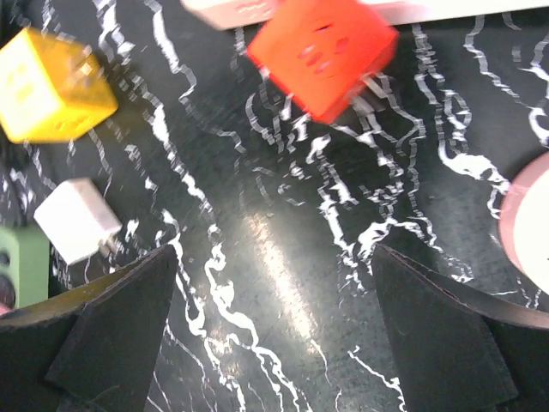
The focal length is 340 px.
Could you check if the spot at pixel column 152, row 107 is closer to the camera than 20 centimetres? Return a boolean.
false
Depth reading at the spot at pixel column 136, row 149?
Roughly 29.6 centimetres from the viewpoint.
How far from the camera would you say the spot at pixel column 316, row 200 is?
Somewhere near 26.0 centimetres.
